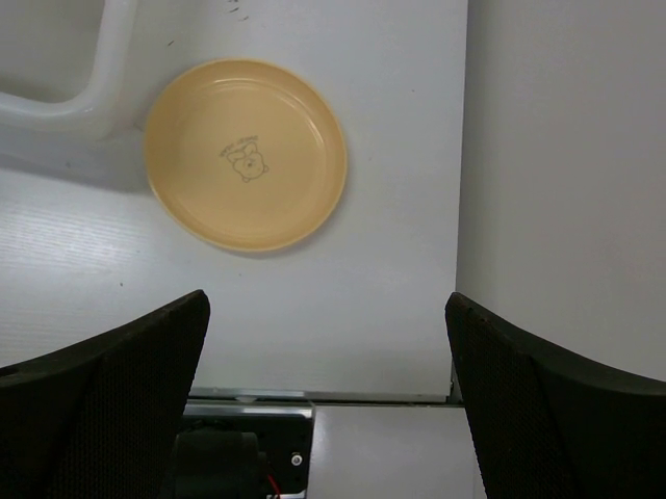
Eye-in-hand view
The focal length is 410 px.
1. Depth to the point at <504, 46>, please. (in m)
0.500 m
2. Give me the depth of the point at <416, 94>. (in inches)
19.5 in
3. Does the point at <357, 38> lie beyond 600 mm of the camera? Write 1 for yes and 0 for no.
0
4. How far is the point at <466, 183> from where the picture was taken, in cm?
50.7 cm
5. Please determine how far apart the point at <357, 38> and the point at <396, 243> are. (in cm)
24.6 cm
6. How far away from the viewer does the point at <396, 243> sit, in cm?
46.6 cm
